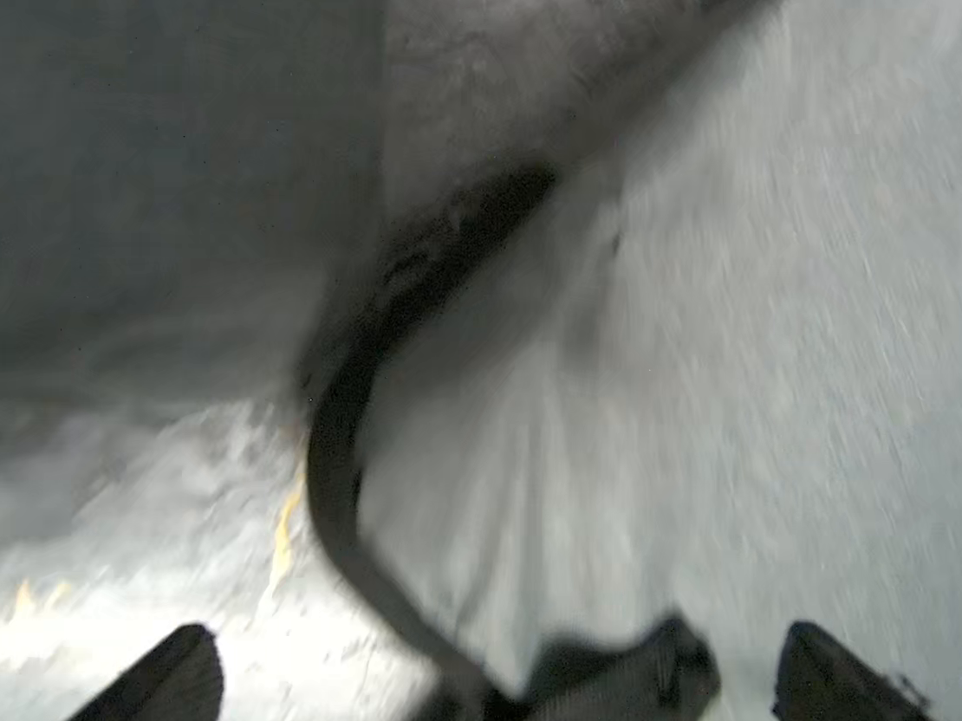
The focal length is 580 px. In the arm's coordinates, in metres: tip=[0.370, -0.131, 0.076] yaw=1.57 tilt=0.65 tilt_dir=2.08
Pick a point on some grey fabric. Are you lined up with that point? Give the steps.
Grey fabric: pixel (719, 411)
Spot straight below the gripper: (361, 511)
Offset right in the picture ≈ 0.090 m
Offset up in the picture ≈ 0.020 m
Picture right, in the arm's axes = (cos(yaw), sin(yaw)) = (cos(1.57), sin(1.57)) = (0.001, 1.000)
Picture up, in the arm's axes = (-sin(yaw), cos(yaw)) = (-1.000, 0.001)
Move = offset right × picture right + offset up × picture up = 0.090 × (0.001, 1.000) + 0.020 × (-1.000, 0.001) = (-0.020, 0.090) m
New position = tip + move = (0.370, -0.131) + (-0.020, 0.090) = (0.350, -0.041) m
Distance to move = √((-0.020)² + 0.090²) = 0.092 m
Lined up (within 0.02 m)? 0.092 ≥ 0.02, so no
